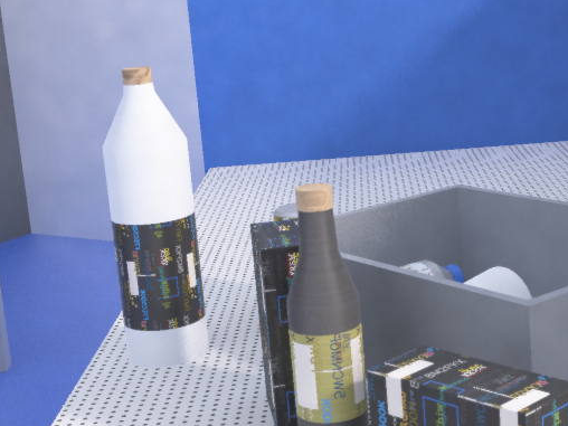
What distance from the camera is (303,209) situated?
0.951 metres

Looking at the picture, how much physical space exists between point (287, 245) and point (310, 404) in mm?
137

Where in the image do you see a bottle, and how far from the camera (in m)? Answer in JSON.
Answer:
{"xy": [154, 229], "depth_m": 1.228}

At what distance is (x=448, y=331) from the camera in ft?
3.456

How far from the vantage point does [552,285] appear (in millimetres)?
1336

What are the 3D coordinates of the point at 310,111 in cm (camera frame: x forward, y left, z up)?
(234.6, -5.2, 20.1)

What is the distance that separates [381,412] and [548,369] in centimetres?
16.1

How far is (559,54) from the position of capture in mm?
2293

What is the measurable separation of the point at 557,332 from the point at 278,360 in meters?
0.240

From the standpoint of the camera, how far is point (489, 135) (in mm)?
2337

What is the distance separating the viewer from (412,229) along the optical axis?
4.596 ft

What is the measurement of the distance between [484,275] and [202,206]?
2.967 ft

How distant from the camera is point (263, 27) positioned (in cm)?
231.4

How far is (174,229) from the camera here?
123.6 cm

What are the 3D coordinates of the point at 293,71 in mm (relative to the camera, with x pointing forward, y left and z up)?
(2330, -19, 279)
